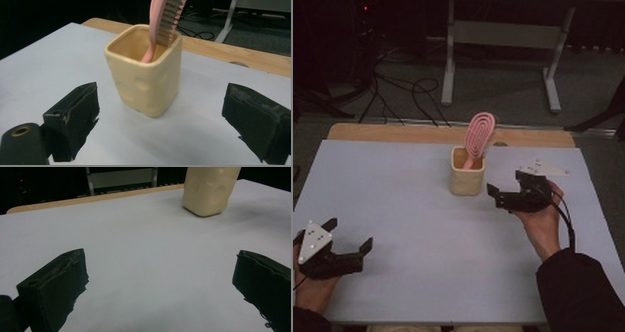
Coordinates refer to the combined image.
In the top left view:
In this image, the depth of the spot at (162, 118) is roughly 23.5 cm.
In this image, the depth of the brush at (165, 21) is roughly 15.3 cm.
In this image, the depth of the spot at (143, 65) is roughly 15.9 cm.
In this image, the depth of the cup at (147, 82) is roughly 17.3 cm.
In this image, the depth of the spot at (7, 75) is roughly 35.9 cm.
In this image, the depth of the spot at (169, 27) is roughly 15.5 cm.
